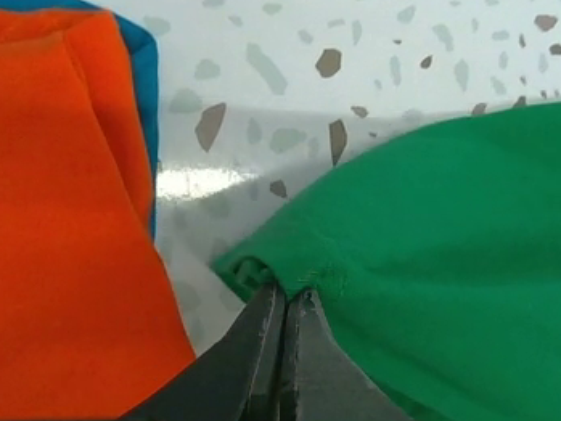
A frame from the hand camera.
Q1. Quick one: depth of the spot at pixel (470, 103) in inches?
A1. 15.4 in

Q2. Quick one: depth of the spot at pixel (45, 375) in inches?
A2. 10.3 in

Q3. Quick one: depth of the spot at pixel (57, 304) in inches?
A3. 10.3 in

